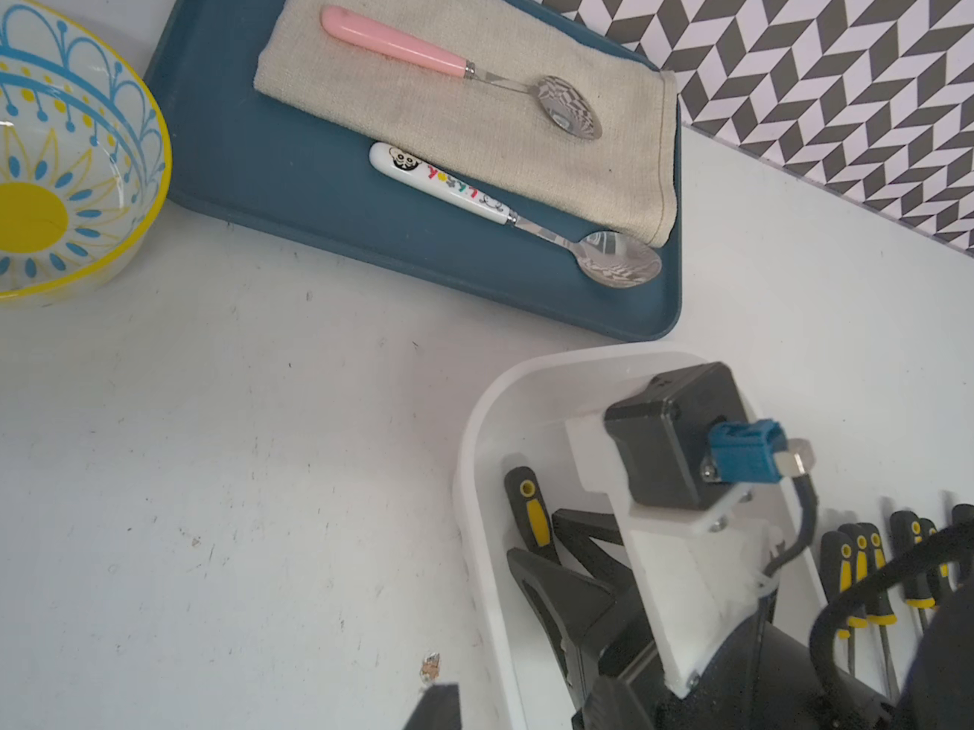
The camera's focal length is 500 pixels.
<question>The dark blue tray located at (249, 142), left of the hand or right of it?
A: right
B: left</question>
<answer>B</answer>
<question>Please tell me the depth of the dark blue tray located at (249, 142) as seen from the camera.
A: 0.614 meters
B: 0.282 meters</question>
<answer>B</answer>
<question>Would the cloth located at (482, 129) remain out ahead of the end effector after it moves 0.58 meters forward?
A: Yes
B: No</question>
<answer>B</answer>
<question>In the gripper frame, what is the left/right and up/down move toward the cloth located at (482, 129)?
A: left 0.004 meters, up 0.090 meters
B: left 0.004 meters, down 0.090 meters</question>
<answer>A</answer>
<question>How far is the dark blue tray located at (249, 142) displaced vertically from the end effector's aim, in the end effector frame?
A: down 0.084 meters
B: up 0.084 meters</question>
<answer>B</answer>
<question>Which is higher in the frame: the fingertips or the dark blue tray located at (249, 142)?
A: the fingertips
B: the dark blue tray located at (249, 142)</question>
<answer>B</answer>
